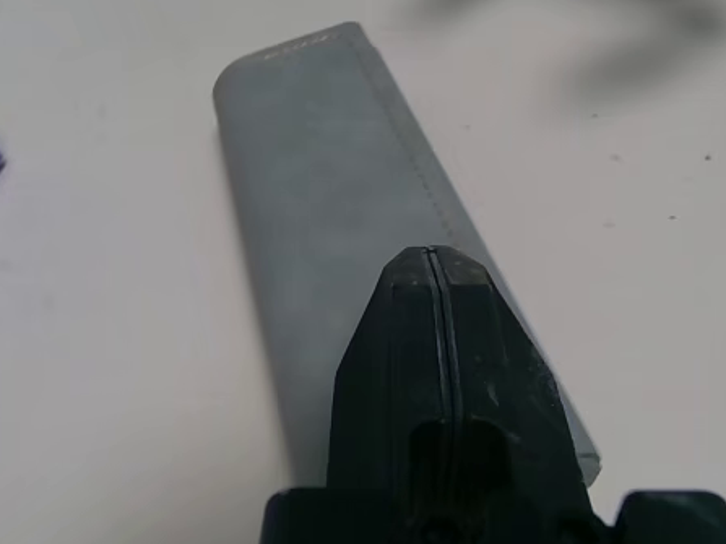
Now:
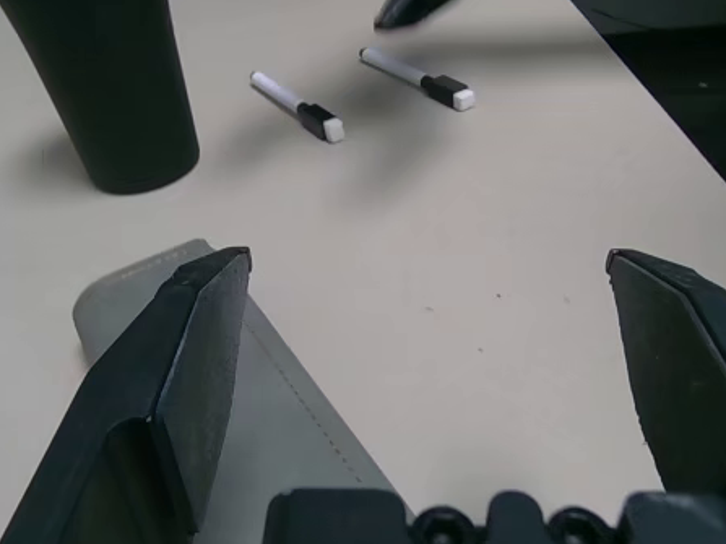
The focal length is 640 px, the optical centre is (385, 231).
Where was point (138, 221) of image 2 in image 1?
[296, 8]
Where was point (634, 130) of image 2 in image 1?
out of view
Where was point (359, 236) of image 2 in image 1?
[544, 59]
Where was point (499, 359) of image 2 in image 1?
[697, 234]
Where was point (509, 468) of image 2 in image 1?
[686, 365]
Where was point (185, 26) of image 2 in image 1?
out of view
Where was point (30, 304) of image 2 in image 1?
[175, 80]
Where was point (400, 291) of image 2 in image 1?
[583, 131]
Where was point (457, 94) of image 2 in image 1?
out of view
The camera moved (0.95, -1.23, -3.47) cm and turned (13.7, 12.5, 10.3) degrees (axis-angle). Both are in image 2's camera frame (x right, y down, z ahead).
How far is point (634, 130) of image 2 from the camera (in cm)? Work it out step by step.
In image 1: out of view, so can't triangulate
Estimated depth ≈ 33.7 cm
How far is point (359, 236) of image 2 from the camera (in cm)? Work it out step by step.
In image 1: (544, 59)
Lens distortion: small
Corrected for the turn = (544, 59) rotated by (-13.7, -12.5, -10.3) degrees = (380, 206)
Disparity in y = 206 − 236 = -30 px
Pixels from centre = 206 − 231 = -25 px
Depth = (focal length × move down − pixels from centre × move ahead) ÷ disparity = (640 × (-1.23) − (-25) × (-3.47)) ÷ (-30) = (-787.2 − 86.75) ÷ (-30) = -873.95 ÷ (-30) = 29.1 cm
